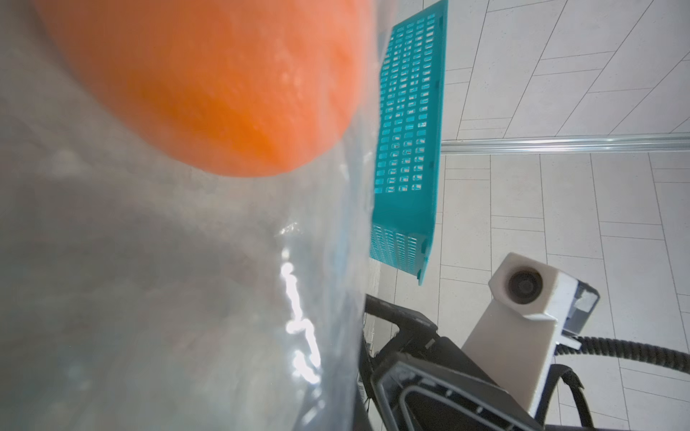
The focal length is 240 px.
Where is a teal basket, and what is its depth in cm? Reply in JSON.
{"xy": [408, 151], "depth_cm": 26.2}
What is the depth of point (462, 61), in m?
0.57
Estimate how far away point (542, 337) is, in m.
0.15
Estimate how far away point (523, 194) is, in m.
0.71
